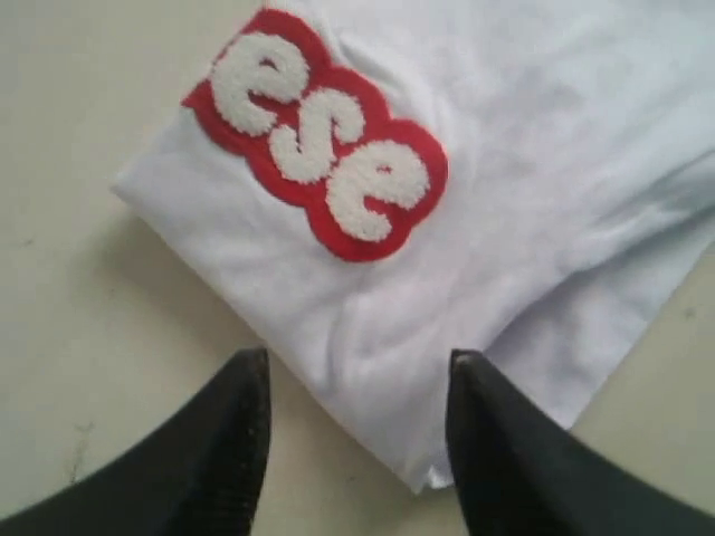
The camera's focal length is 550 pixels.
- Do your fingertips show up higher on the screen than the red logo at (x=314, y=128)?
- No.
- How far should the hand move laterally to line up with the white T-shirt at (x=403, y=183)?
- Right: 2.2cm.
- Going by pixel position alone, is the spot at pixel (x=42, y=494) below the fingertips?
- Yes.
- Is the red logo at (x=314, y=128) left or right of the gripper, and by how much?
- Left: 2.2cm.
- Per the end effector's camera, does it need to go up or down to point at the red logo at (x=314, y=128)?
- Up.
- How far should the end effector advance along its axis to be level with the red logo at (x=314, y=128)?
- 17.5cm.
